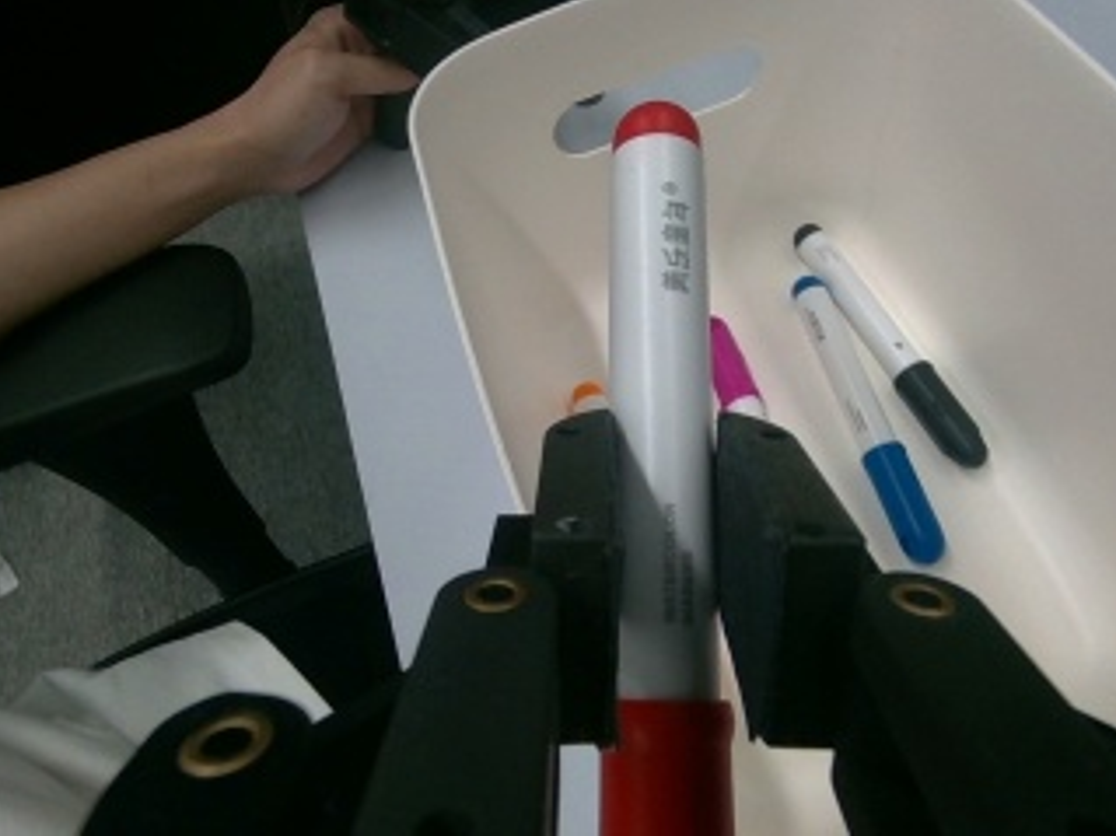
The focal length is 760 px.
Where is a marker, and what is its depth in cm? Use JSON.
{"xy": [946, 421], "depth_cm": 29.6}
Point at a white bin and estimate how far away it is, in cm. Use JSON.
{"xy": [1103, 299], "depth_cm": 23.3}
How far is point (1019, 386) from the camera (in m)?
0.287
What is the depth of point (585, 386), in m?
0.336
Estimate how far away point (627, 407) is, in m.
0.104
